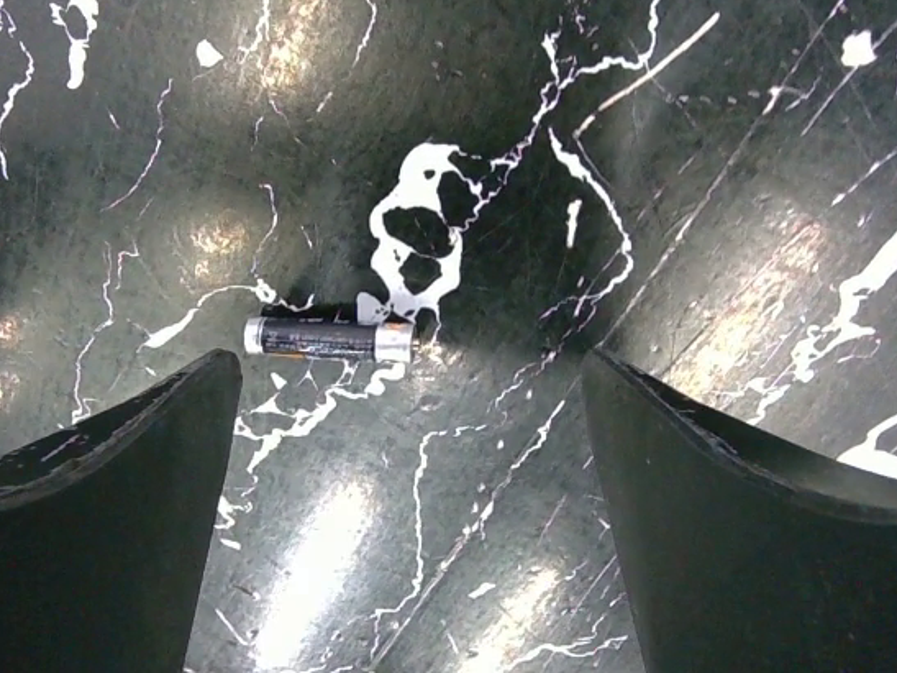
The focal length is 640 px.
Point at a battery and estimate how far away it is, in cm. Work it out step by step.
Position in the image: (269, 335)
Endpoints: (244, 335), (413, 343)
Size in the image = sqrt((413 - 244)**2 + (343 - 335)**2) = 169 px
Physical size ~ 4.2 cm
Depth = focal length * physical size / size in the image = 640 * 4.2 / 169 = 15.9 cm
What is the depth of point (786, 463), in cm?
8.2
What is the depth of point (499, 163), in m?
0.14
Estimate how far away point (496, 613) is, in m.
0.19
